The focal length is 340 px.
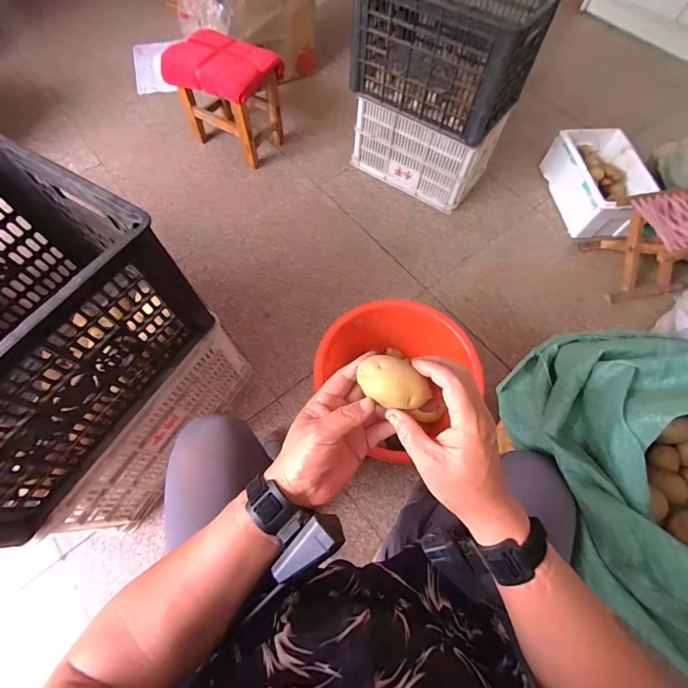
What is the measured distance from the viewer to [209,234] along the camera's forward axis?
1215mm

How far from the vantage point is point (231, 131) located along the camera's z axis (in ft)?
4.45

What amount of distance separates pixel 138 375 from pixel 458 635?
63.4 centimetres

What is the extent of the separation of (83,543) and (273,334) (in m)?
0.69

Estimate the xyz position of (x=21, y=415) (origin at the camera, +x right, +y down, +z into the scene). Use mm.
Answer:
(-417, 93, 437)

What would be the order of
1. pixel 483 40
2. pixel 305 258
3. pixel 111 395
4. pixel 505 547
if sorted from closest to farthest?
pixel 505 547 < pixel 111 395 < pixel 483 40 < pixel 305 258

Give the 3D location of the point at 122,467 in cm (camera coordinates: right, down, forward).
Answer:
(-44.2, 24.6, 67.6)

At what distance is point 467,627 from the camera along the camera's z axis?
0.41 meters

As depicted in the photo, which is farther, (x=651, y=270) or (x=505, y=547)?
(x=651, y=270)

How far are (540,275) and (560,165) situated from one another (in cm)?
47.9

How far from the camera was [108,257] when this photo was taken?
16.79 inches

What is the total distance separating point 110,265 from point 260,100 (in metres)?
1.29

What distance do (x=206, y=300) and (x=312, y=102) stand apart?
1137 millimetres

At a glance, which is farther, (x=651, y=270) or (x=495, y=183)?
(x=495, y=183)

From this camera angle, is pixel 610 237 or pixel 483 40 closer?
pixel 483 40

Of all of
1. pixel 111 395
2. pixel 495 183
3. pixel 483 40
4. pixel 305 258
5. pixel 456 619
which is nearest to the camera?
pixel 456 619

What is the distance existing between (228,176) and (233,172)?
28 mm

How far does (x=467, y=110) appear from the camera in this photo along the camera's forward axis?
989 millimetres

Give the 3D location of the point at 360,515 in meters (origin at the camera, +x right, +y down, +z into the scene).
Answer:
(0.041, 0.437, 0.862)

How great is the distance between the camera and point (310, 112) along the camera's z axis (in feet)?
5.14

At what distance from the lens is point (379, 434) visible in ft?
1.19

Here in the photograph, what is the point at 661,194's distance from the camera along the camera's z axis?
1.08m

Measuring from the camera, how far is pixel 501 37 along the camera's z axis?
2.723 ft
